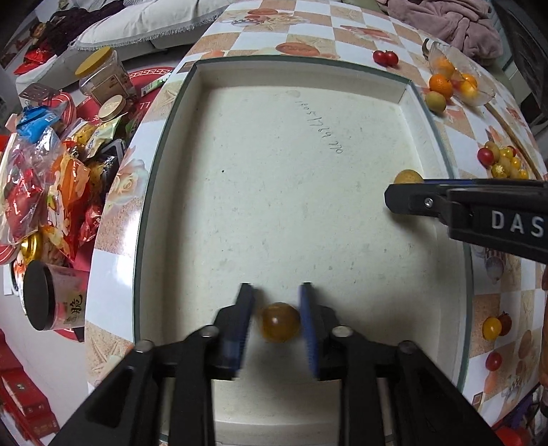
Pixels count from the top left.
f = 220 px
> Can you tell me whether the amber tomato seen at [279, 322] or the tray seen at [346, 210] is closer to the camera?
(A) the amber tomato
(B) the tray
(A) the amber tomato
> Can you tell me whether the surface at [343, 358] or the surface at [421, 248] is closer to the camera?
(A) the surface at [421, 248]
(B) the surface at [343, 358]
(B) the surface at [343, 358]
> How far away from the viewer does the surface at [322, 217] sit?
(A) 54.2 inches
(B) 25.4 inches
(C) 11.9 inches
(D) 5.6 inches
(D) 5.6 inches
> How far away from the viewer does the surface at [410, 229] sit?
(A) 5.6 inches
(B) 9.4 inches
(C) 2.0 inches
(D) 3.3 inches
(A) 5.6 inches
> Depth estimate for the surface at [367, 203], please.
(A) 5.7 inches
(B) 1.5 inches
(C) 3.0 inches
(A) 5.7 inches
